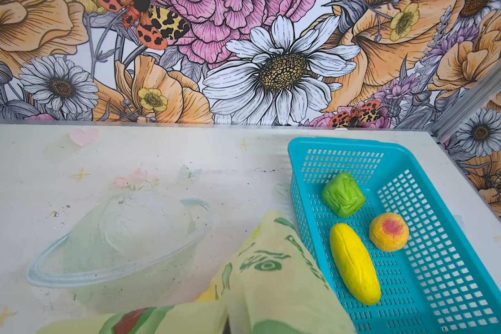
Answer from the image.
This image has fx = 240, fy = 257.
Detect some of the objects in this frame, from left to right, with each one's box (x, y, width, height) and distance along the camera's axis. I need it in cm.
- green toy pepper: [321, 172, 45, 46]; 45.7 cm
- yellow toy banana: [330, 223, 52, 82]; 39.0 cm
- orange toy peach: [369, 213, 40, 39]; 43.1 cm

